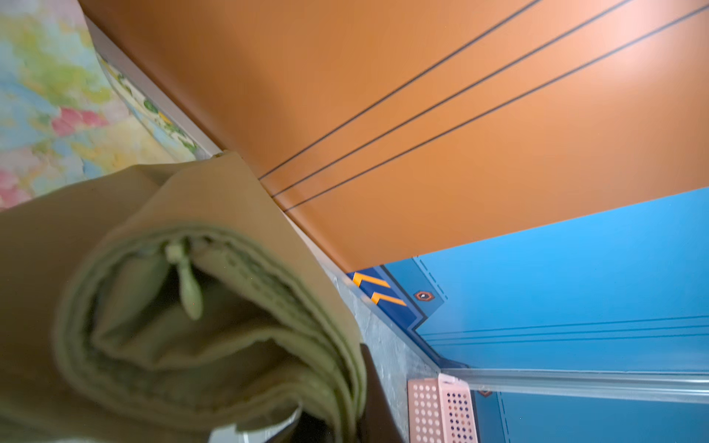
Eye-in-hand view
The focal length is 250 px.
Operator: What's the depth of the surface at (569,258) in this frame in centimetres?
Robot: 41.1 cm
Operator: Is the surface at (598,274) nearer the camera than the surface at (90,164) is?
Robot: no
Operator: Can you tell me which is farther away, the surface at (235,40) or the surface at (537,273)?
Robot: the surface at (537,273)
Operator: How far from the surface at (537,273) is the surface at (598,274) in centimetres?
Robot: 8.8 cm
